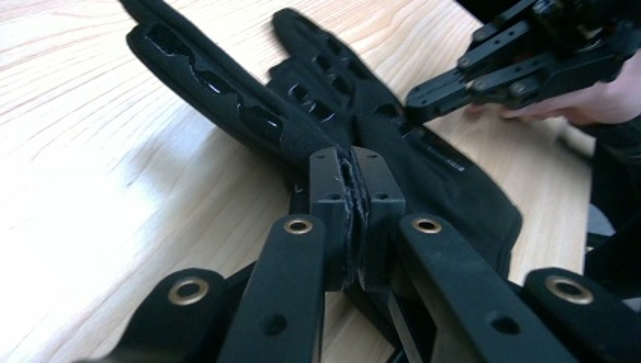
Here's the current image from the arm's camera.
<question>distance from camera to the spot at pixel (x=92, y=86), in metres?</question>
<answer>0.165</answer>
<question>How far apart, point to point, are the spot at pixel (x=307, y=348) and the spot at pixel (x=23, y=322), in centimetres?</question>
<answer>12.5</answer>
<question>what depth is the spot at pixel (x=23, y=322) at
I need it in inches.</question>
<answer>4.5</answer>
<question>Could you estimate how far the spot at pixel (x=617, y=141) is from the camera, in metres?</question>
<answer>0.255</answer>
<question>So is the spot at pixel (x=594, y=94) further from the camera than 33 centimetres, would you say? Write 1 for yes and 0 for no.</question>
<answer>0</answer>
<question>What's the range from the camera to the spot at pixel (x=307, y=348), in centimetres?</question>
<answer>4.6</answer>
